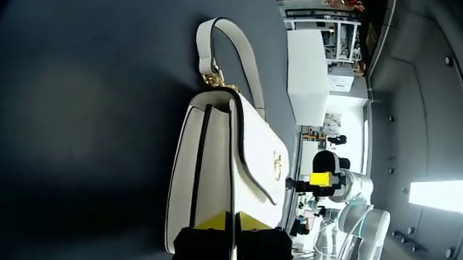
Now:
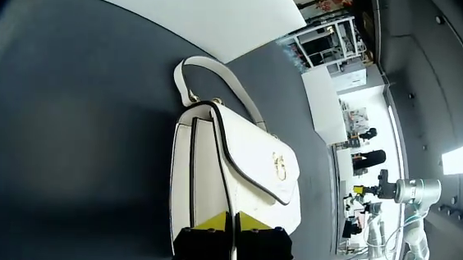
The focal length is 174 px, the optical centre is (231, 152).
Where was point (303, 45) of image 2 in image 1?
hidden
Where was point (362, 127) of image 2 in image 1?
[332, 131]
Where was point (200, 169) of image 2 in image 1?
moved
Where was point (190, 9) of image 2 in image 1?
out of view
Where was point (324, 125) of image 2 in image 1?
[299, 88]
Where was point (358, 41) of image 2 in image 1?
[355, 48]
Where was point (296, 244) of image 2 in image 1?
hidden
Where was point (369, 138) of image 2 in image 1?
[337, 144]
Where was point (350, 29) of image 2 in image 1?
[352, 35]
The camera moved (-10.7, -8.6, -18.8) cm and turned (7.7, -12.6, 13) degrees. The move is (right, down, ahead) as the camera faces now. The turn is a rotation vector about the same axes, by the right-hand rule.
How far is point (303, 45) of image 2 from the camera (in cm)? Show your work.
Match in image 1: hidden, so can't triangulate
Depth ≈ 279.0 cm
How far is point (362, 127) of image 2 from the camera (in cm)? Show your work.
Match in image 1: (332, 131)
Lens distortion: too large to triangulate
Depth ≈ 419.4 cm
